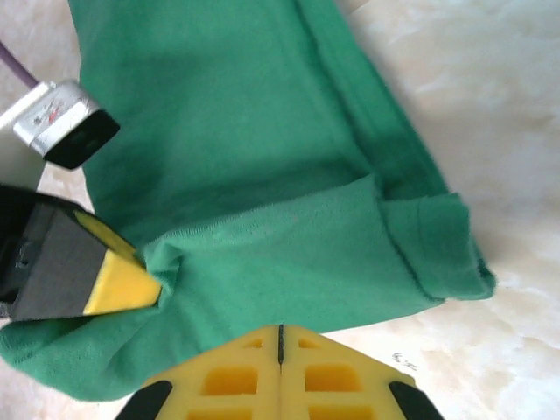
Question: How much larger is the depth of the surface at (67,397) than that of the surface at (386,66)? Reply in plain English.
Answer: The distance from the camera to the surface at (67,397) exceeds that to the surface at (386,66) by 0.111 meters.

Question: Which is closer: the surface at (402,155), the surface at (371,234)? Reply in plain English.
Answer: Of the surface at (402,155) and the surface at (371,234), the camera is closer to the surface at (371,234).

